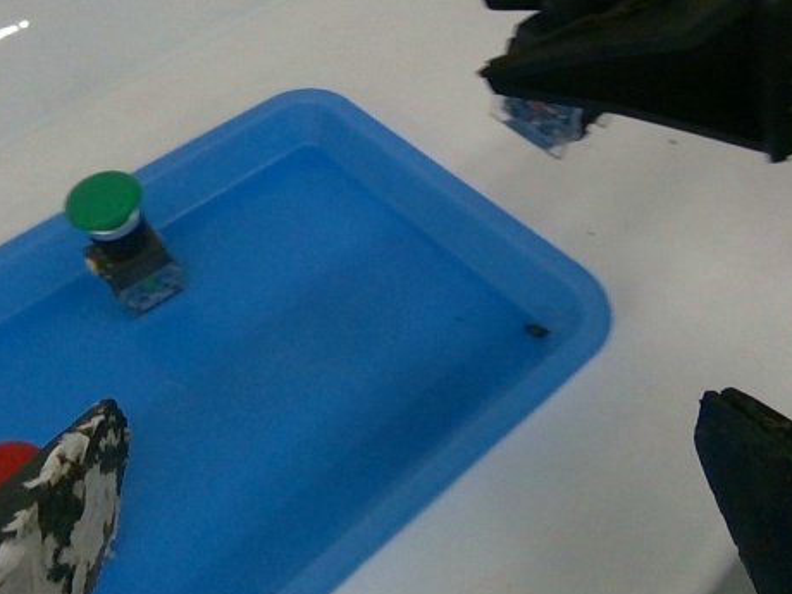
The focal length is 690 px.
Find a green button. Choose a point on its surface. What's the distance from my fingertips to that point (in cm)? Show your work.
Where the fingertips would meet: pixel (419, 415), depth ~ 10.0 cm
Green button: pixel (102, 200), depth ~ 33.4 cm
Forward = object depth - fingertip depth = 33.4 - 10.0 = 23.4 cm
Right of the fingertips ~ -13.3 cm
Down from the fingertips ~ -5.1 cm
Total distance = sqrt(forward**2 + right**2 + down**2) = sqrt(23.4**2 + (-13.3)**2 + (-5.1)**2) = 27.4 cm
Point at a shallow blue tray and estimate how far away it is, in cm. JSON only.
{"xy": [346, 352], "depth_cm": 35.8}
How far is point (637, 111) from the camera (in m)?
0.192
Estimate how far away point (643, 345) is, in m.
0.350
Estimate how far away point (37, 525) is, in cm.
7.4
